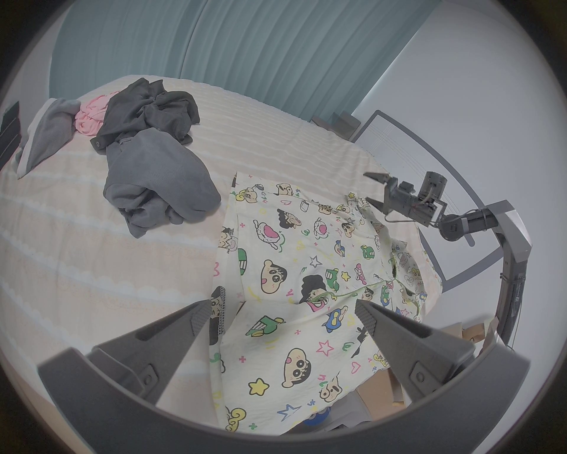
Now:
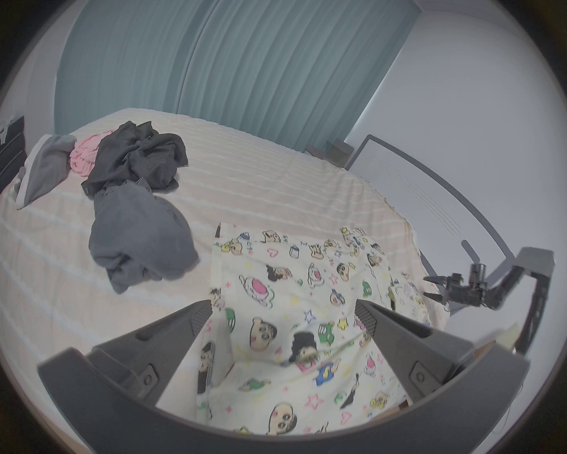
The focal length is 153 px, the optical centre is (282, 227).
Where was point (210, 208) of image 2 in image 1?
[224, 162]
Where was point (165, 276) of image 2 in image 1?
[188, 218]
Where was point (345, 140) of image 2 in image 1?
[353, 114]
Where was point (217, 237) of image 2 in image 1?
[233, 186]
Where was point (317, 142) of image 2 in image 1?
[323, 113]
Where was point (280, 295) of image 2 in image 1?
[290, 241]
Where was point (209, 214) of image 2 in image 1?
[224, 167]
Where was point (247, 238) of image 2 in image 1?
[261, 188]
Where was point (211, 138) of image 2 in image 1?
[218, 101]
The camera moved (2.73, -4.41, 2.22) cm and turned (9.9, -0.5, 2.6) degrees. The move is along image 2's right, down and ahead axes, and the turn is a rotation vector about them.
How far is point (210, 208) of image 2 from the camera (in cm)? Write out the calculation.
Same point in image 1: (224, 162)
Lens distortion: too large to triangulate
Depth ≈ 32.9 cm
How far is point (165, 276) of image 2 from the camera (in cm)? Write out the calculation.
Same point in image 1: (188, 218)
Lens distortion: too large to triangulate
Depth ≈ 17.5 cm
